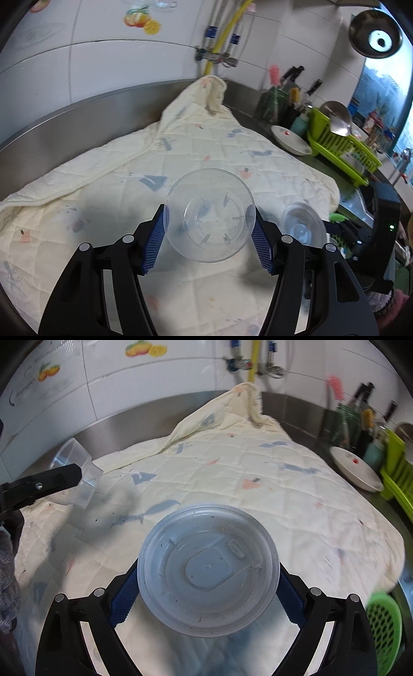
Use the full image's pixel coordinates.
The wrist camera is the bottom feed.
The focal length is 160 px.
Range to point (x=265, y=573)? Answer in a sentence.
I'd say 3.4 in.

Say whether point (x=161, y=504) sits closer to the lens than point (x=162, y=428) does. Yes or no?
yes

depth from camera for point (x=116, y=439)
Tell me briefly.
Around 11.8 in.

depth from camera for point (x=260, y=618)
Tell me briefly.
4.6 in, roughly.

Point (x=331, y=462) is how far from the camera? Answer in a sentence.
I'd say 11.8 in.

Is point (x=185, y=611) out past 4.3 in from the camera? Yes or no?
no

